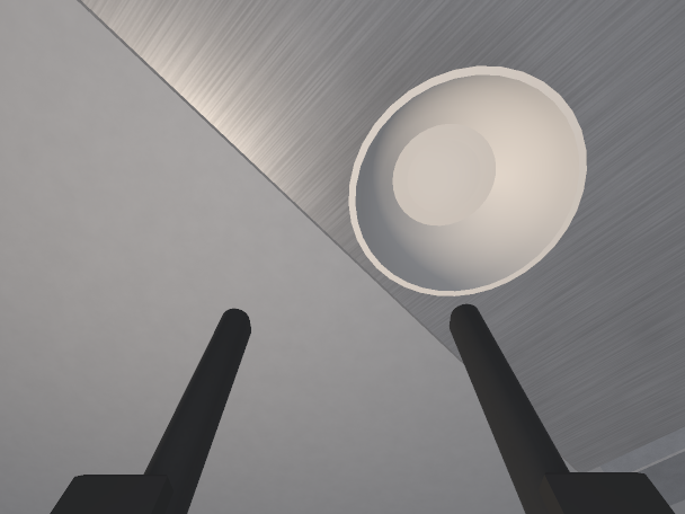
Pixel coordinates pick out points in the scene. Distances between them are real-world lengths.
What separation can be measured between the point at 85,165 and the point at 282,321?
0.733 meters

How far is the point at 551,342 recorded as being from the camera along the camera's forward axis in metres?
0.245

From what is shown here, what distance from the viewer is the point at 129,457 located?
152.3 centimetres

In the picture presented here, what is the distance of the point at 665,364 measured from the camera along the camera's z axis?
0.254m

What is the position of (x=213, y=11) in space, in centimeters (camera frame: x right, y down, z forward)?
(-5.9, -11.1, 16.1)

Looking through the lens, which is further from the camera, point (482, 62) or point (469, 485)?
point (469, 485)

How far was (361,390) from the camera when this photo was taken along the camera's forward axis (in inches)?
53.32

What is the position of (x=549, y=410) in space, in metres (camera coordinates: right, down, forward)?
(0.157, 0.117, 0.274)

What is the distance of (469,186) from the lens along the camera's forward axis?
0.193m

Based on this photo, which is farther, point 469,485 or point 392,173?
point 469,485

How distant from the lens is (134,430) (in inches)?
57.01

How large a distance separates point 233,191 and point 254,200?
0.061 m

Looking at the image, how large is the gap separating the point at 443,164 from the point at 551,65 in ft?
0.213

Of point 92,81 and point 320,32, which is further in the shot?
point 92,81

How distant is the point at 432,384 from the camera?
134.3 centimetres

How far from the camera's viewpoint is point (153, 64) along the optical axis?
17.0 cm

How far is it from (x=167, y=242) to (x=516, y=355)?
3.495 ft
